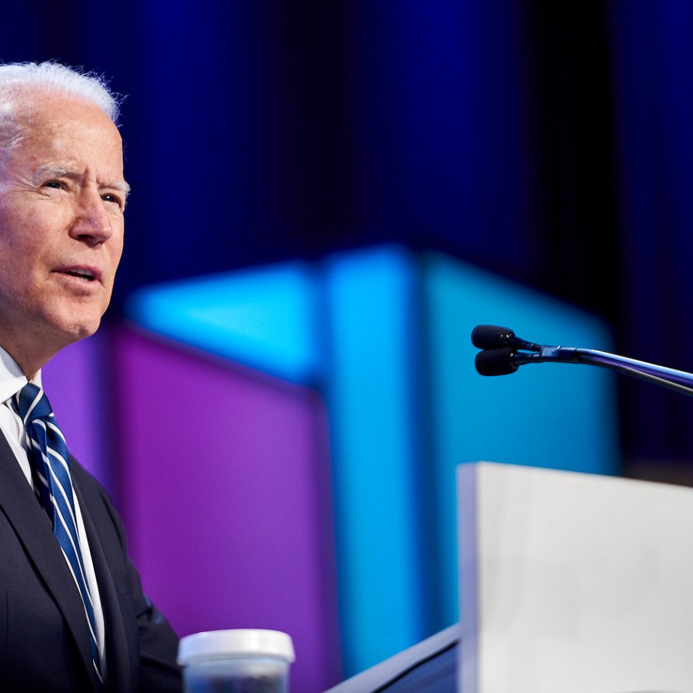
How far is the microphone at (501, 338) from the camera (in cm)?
532.2
